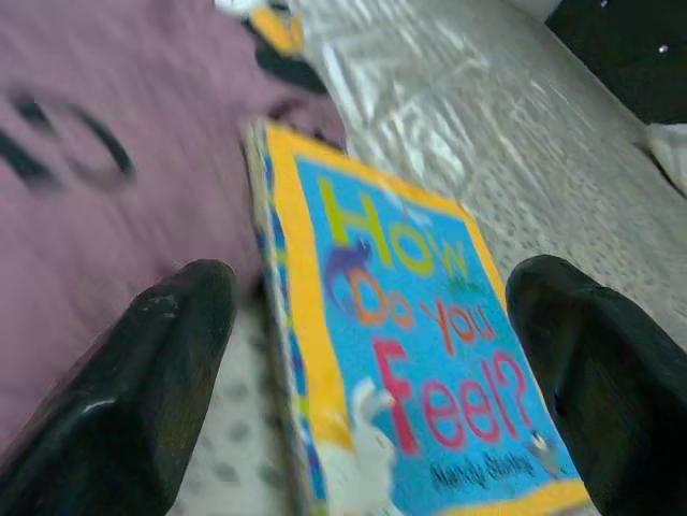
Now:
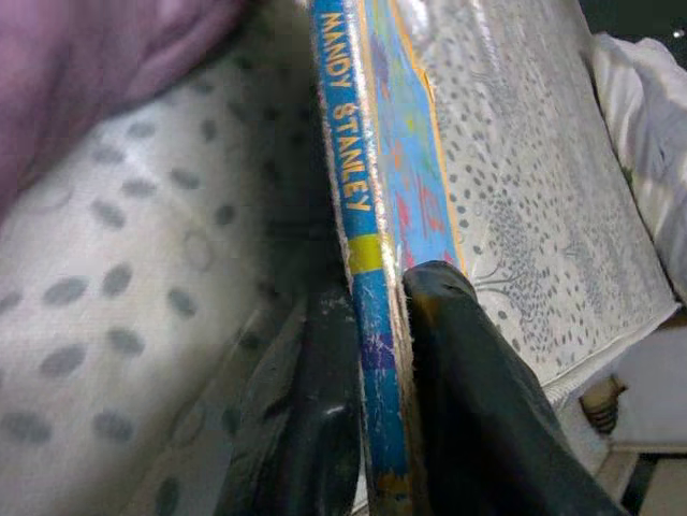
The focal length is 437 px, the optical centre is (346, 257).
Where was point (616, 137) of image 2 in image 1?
out of view
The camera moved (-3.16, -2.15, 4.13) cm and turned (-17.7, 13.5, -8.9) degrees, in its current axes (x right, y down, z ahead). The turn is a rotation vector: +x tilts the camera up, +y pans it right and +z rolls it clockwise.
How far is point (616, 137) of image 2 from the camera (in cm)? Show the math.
Same point in image 1: out of view, so can't triangulate
Estimated depth ~ 75.2 cm
